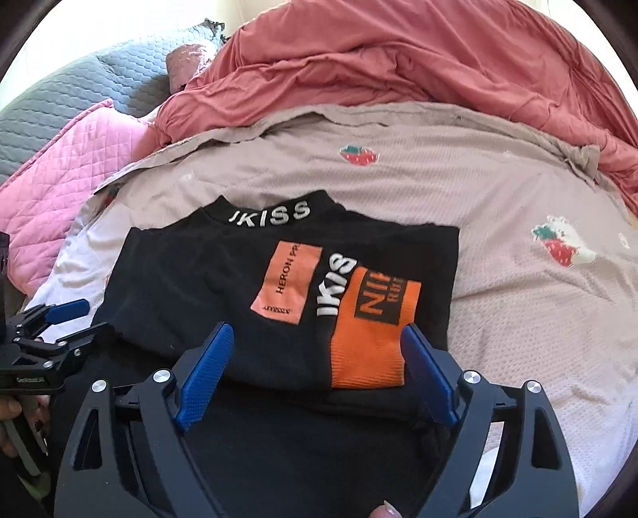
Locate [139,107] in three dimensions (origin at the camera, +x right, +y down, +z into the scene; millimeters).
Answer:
(-767, -669, 686)

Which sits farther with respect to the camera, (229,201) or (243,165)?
(243,165)

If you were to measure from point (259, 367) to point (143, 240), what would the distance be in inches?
9.22

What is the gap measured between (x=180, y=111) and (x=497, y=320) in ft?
2.485

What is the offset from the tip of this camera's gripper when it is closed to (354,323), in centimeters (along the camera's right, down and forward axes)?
(2.4, 0.6, 3.2)

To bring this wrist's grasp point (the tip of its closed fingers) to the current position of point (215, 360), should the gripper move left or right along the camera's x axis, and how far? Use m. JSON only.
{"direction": "left", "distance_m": 0.043}

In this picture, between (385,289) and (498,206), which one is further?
(498,206)

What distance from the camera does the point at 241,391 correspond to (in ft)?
0.481

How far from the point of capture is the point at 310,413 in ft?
0.436

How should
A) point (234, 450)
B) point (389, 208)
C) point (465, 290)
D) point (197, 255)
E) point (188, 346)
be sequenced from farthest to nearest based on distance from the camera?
point (389, 208) → point (197, 255) → point (465, 290) → point (188, 346) → point (234, 450)

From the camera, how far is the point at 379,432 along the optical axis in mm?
118

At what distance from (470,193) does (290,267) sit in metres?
0.232

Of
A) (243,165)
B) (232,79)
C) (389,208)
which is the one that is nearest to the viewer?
(389,208)

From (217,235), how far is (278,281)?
106mm

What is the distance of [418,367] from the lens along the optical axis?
88mm

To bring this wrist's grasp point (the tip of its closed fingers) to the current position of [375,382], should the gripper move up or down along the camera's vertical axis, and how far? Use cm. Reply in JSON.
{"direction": "down", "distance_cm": 3.9}

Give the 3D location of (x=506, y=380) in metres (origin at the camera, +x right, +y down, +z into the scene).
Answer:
(0.139, 0.087, 0.123)

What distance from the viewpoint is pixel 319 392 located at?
13.7 centimetres

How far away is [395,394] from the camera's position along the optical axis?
12.8 cm

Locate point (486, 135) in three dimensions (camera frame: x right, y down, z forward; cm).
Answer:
(30.0, -22.4, 31.2)

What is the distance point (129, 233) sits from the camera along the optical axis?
0.272m

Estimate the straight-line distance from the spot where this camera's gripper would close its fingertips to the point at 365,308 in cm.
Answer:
4.9

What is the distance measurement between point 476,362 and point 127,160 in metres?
0.845

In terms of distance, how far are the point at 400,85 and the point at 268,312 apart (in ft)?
1.737

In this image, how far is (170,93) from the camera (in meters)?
0.803

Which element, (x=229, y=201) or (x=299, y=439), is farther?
(x=229, y=201)

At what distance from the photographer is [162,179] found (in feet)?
1.366
